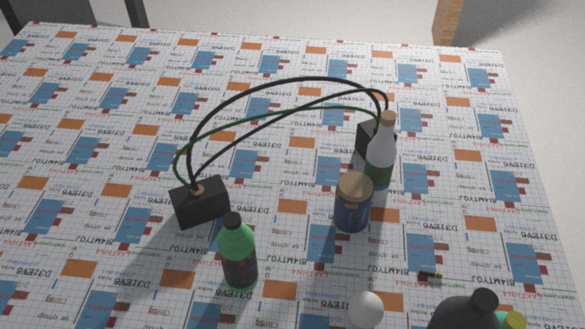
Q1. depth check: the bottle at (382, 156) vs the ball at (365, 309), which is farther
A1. the bottle

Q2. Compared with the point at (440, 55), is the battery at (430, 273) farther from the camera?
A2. no

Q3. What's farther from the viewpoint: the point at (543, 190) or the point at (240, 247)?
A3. the point at (543, 190)

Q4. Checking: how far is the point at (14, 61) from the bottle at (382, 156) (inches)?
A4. about 45.6 in

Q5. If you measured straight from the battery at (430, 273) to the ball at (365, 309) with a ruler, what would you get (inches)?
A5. about 7.0 in

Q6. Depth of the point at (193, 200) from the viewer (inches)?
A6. about 37.2 in

